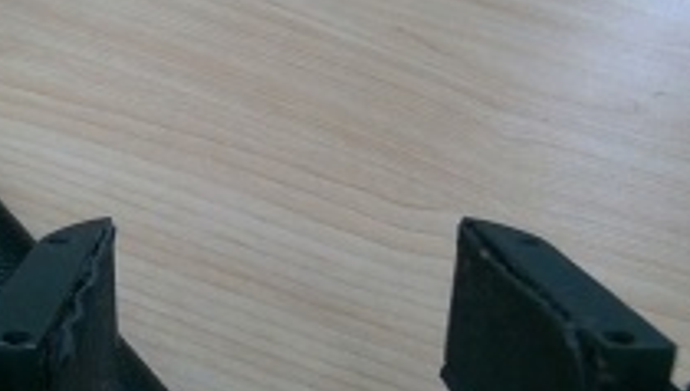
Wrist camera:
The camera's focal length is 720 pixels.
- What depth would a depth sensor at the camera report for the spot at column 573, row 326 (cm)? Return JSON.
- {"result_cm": 7.8}
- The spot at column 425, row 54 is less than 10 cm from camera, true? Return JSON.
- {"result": false}
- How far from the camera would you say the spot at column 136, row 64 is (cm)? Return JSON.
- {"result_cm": 24.5}
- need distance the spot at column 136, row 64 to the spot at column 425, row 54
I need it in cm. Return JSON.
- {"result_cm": 11.2}
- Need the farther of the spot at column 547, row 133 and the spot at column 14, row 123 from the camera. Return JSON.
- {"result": "spot at column 547, row 133"}
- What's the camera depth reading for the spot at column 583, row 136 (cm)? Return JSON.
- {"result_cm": 27.2}
